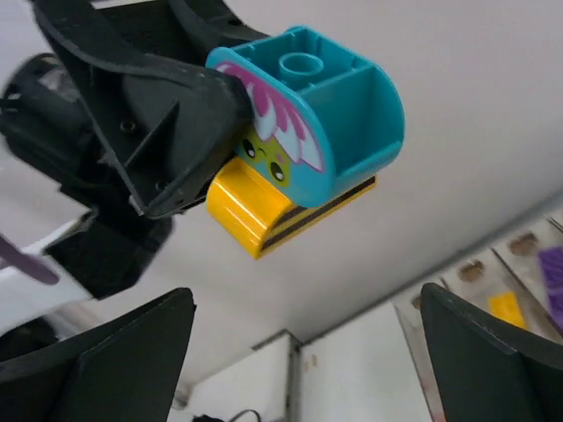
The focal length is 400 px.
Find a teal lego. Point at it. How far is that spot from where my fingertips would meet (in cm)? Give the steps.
Where the fingertips would meet: pixel (306, 292), depth ≈ 14.9 cm
Teal lego: pixel (320, 158), depth ≈ 11.0 cm
Ahead = object depth − fingertip depth = 11.0 − 14.9 = -3.9 cm
Right of the fingertips ≈ 0.5 cm
Down from the fingertips ≈ -4.2 cm
Total distance = √(ahead² + right² + down²) = √((-3.9)² + 0.5² + (-4.2)²) = 5.8 cm
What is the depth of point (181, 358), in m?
0.136
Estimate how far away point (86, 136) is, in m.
0.244
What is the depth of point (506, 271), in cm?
55.6
